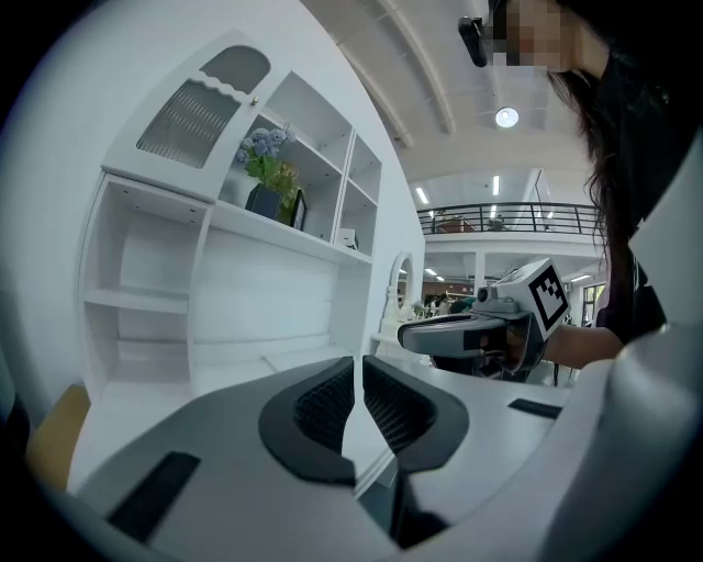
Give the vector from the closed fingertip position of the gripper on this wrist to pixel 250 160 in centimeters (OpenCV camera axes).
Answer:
(-29.0, -37.3, 24.6)

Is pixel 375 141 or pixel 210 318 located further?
pixel 375 141

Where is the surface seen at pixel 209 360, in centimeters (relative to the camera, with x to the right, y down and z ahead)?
(-53.2, 30.8, 45.5)

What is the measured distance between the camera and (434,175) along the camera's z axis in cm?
421.4

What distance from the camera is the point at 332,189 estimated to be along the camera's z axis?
0.655m

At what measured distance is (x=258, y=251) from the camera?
0.613 meters

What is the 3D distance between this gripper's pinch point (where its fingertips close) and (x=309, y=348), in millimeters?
826

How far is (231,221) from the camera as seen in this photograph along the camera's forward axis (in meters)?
0.414

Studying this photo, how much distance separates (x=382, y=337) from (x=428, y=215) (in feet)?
13.864

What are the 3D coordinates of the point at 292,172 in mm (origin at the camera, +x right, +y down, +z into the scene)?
(-246, -419, 579)

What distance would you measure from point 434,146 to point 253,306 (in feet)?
18.769

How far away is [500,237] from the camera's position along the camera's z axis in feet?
10.220

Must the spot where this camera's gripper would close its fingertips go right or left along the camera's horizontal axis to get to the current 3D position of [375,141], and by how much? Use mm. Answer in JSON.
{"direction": "right", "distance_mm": 185}

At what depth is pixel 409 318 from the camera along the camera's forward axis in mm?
1793

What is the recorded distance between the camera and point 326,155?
0.729 meters

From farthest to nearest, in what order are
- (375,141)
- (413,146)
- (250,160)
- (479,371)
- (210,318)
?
(413,146), (375,141), (210,318), (250,160), (479,371)

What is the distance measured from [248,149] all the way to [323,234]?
385mm

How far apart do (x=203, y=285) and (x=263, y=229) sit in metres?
0.293

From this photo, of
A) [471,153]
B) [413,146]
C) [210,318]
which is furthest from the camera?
[413,146]

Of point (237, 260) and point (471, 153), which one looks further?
point (471, 153)

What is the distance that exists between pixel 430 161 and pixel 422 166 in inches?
10.45

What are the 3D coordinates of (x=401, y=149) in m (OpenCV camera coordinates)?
(1.453, -3.902, 4.232)

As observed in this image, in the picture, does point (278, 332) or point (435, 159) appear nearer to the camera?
point (278, 332)

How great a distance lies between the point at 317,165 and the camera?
577 millimetres

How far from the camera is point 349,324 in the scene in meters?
0.870

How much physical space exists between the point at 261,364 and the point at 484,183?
636.9cm

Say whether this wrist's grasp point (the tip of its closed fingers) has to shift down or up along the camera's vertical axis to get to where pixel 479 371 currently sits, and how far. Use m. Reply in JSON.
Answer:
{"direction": "down", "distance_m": 0.066}
